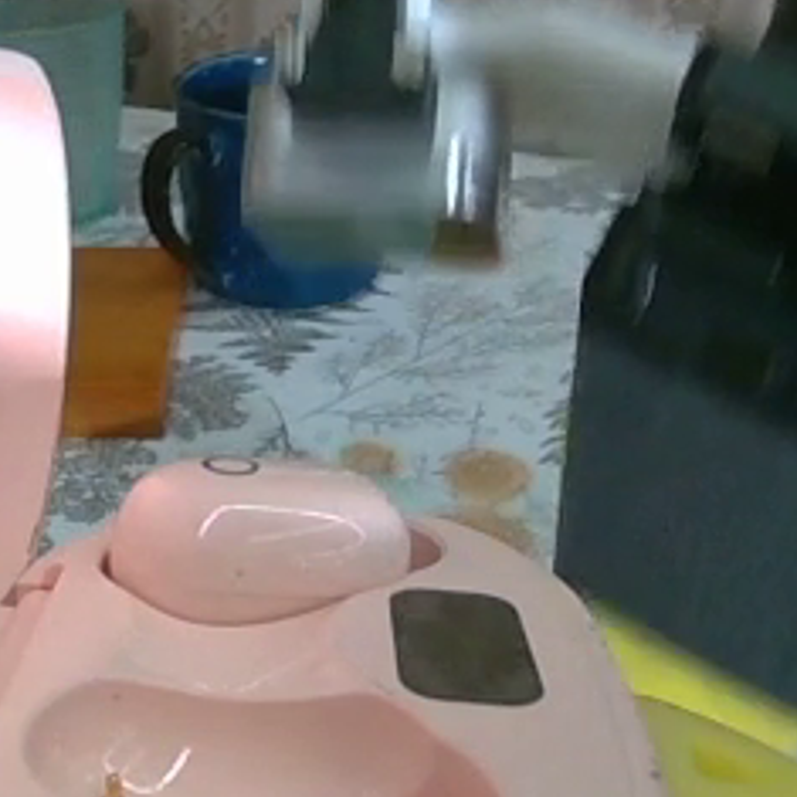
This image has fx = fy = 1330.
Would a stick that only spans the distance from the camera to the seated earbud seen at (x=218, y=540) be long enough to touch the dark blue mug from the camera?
no

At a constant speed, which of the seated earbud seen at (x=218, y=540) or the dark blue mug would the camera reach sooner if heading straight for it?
the seated earbud

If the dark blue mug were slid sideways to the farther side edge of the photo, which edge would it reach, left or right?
right

